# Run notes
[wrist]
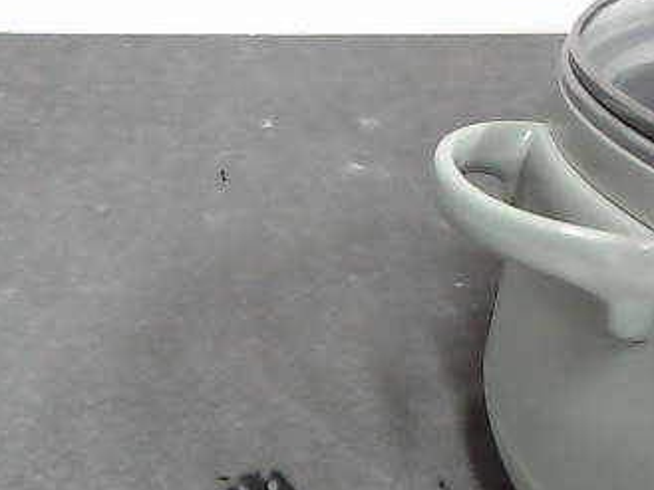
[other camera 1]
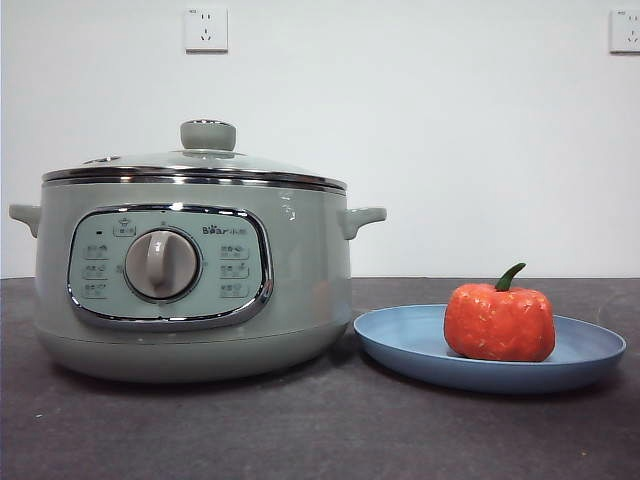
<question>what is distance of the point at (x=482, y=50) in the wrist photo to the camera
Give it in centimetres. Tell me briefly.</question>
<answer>About 74 cm.</answer>
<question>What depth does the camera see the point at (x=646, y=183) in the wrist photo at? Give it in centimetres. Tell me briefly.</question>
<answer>Around 21 cm.</answer>
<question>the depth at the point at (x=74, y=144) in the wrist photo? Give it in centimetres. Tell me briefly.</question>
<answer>About 55 cm.</answer>
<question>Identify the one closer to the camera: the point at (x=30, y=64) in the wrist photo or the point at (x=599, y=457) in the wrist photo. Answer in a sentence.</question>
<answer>The nearer one is the point at (x=599, y=457) in the wrist photo.</answer>
